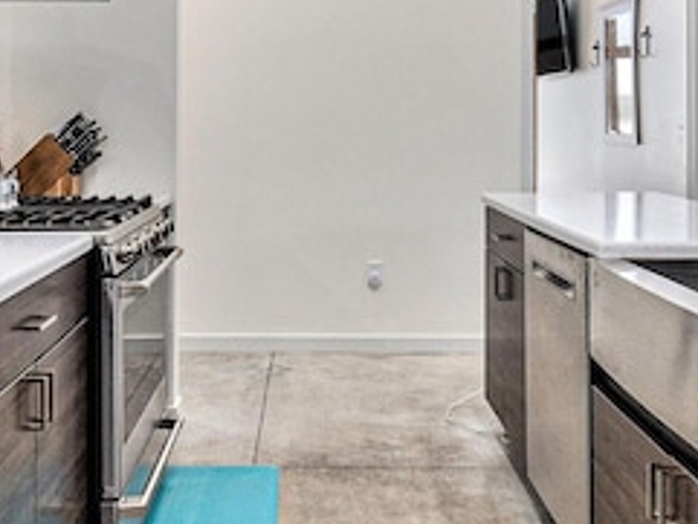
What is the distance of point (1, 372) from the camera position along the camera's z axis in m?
1.55

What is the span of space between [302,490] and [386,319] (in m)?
1.87

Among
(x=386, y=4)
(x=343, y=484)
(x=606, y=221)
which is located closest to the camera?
(x=606, y=221)

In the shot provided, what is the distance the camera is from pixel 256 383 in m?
4.11

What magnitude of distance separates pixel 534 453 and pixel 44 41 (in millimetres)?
2389

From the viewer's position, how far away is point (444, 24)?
4.52 m

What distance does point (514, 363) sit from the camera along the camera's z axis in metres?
2.89

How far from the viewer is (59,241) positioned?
2003mm

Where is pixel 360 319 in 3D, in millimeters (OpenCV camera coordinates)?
(54, 294, 4709)

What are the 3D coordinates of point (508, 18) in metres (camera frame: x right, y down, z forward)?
(0.84, -1.29, 4.50)

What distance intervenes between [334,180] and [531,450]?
7.33ft

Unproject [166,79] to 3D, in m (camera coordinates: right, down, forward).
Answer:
(-0.73, -0.74, 3.39)

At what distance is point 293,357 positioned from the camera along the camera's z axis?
4561 millimetres

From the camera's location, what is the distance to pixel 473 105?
4.58 metres

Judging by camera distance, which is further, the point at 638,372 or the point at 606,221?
the point at 606,221

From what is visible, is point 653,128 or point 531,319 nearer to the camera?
point 531,319

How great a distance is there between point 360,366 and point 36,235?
2.54 meters

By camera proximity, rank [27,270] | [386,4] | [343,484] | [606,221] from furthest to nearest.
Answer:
1. [386,4]
2. [343,484]
3. [606,221]
4. [27,270]

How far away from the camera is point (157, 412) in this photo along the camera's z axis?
276cm

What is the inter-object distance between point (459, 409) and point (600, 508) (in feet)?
5.55

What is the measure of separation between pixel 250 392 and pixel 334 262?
967mm

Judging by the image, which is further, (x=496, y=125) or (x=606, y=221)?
(x=496, y=125)

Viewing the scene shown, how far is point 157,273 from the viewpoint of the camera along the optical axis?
2555 mm
